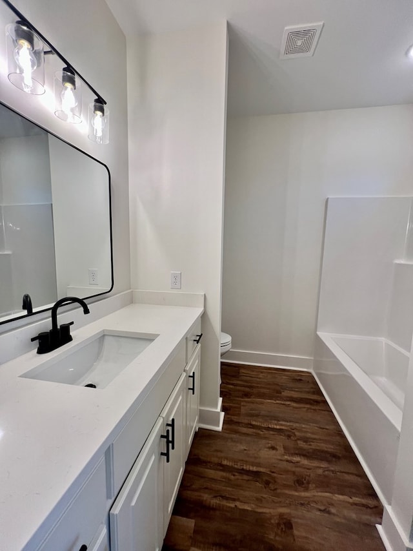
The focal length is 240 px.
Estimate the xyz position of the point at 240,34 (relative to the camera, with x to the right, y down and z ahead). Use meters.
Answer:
(0.22, -1.55, 1.52)

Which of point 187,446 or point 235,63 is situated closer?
point 187,446

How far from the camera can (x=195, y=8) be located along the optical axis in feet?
4.45

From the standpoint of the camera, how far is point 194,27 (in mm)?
1470

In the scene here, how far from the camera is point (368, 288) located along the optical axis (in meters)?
2.32

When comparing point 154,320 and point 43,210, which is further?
point 154,320

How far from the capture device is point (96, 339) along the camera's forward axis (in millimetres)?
1141

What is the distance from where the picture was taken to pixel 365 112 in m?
2.23

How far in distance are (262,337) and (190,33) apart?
2.61m

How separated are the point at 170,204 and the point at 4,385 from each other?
1.28 m

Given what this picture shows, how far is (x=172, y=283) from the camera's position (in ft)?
5.48

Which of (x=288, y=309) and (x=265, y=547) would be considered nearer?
(x=265, y=547)

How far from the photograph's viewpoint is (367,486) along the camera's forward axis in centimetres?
136

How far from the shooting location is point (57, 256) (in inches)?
44.1

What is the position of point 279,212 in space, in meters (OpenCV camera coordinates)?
(0.77, -0.66, 2.47)

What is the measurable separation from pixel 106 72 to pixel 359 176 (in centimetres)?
227

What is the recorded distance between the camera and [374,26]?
4.65ft

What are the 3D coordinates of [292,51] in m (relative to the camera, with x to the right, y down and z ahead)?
(0.59, -1.54, 1.63)

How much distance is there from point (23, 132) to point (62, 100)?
26 centimetres

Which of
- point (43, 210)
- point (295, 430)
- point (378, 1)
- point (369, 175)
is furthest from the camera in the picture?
point (369, 175)

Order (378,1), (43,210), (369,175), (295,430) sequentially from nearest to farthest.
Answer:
(43,210)
(378,1)
(295,430)
(369,175)

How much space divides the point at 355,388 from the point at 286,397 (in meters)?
0.68

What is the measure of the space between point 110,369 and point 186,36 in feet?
6.61
